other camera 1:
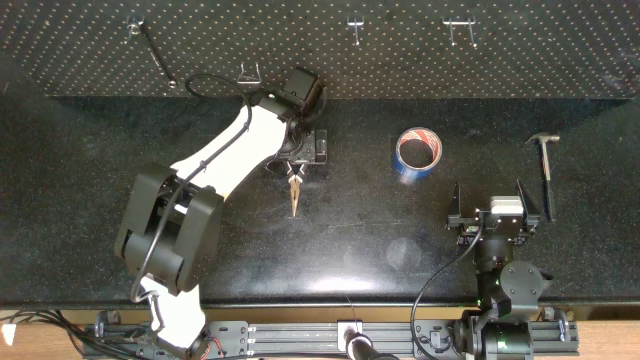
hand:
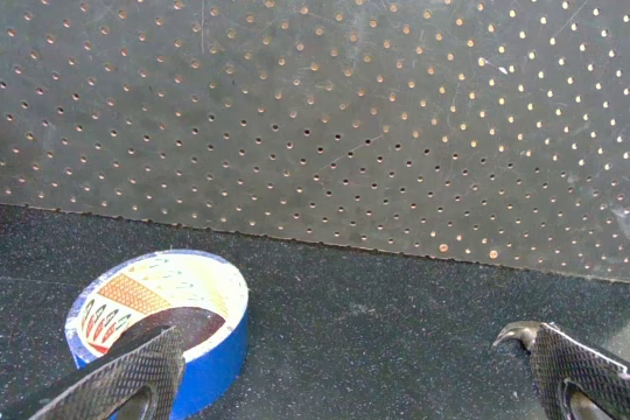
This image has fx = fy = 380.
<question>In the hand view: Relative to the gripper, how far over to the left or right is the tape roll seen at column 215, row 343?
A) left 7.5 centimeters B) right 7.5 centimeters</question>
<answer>A</answer>
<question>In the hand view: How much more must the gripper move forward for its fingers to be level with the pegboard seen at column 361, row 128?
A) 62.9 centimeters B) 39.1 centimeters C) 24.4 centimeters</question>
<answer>C</answer>
